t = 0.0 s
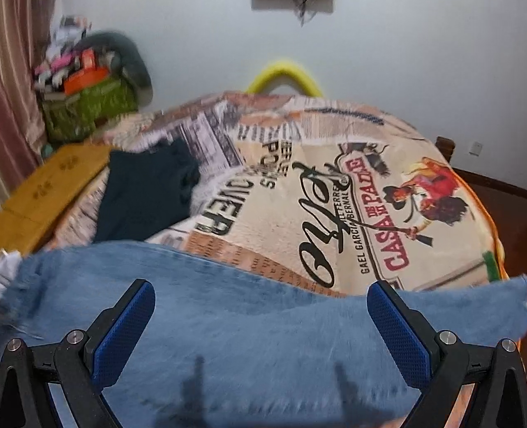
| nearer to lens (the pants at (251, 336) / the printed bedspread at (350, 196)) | pants |
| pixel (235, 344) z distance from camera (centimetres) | 19.3 |
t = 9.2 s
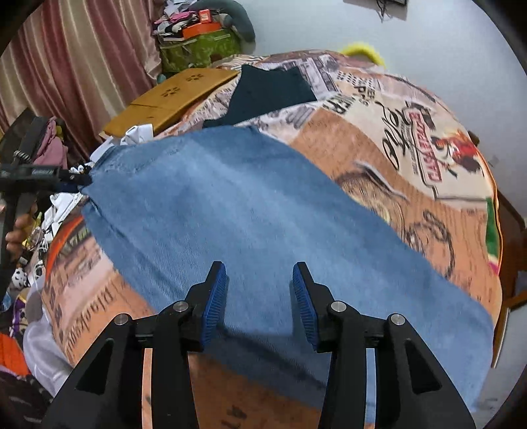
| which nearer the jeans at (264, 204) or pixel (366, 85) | jeans at (264, 204) |
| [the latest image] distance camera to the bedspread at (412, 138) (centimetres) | 34.5 |
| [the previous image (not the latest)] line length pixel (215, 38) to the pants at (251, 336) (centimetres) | 146.7 |
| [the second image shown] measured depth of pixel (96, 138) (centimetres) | 111.0 |
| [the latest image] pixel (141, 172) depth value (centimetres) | 21.4 |
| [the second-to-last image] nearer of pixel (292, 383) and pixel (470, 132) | pixel (292, 383) |
